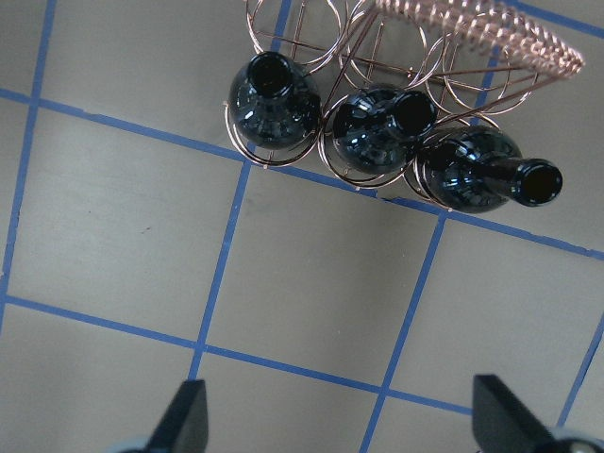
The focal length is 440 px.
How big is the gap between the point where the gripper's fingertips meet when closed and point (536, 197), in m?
0.175

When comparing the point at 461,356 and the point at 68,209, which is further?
the point at 461,356

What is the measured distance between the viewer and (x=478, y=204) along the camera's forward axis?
34.3 cm

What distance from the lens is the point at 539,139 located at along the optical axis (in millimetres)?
504

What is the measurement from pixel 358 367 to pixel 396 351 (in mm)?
53

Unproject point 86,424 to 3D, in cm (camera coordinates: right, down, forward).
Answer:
(-28.4, 25.8, 55.7)

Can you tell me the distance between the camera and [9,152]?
49.4 cm

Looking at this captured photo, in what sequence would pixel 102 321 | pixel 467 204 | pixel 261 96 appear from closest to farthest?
1. pixel 261 96
2. pixel 467 204
3. pixel 102 321

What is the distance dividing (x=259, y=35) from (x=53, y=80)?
23.3 centimetres

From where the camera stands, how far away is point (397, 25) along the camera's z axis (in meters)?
0.478

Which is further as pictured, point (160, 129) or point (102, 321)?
point (102, 321)

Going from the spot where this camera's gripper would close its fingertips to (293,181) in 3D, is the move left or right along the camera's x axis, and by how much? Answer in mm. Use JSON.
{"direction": "left", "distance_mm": 27}

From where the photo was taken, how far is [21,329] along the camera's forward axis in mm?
532

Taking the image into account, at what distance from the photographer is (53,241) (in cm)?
51.3

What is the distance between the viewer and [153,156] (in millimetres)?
498

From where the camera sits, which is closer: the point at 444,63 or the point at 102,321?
the point at 444,63

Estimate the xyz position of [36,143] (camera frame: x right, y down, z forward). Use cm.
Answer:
(-30.8, -9.1, 49.3)

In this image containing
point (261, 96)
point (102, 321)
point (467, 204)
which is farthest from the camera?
point (102, 321)

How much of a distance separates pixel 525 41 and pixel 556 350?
0.499m

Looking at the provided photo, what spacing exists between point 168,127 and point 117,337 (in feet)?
0.866

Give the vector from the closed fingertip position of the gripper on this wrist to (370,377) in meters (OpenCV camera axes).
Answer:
(0.069, 0.134, 0.392)

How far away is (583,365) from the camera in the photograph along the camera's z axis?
55.6cm

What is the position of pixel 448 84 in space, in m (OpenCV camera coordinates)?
(0.158, -0.156, 0.488)

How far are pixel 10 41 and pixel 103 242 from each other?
24.0 cm

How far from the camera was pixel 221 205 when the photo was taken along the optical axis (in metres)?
0.510

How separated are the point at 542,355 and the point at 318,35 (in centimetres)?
47.6

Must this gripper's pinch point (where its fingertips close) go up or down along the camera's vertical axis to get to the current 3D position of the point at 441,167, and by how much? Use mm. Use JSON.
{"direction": "up", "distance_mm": 106}
